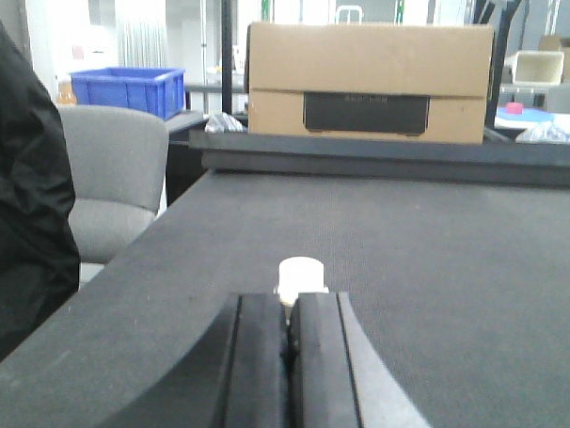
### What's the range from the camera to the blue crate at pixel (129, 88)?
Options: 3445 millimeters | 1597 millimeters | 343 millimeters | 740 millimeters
1597 millimeters

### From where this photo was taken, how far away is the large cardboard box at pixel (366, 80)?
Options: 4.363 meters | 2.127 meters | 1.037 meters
1.037 meters

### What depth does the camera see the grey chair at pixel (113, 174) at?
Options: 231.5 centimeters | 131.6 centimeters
131.6 centimeters

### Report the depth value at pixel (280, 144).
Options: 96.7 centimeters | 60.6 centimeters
96.7 centimeters

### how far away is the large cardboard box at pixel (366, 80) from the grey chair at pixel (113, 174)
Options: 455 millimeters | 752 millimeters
752 millimeters

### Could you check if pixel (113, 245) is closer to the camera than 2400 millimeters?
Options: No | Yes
Yes

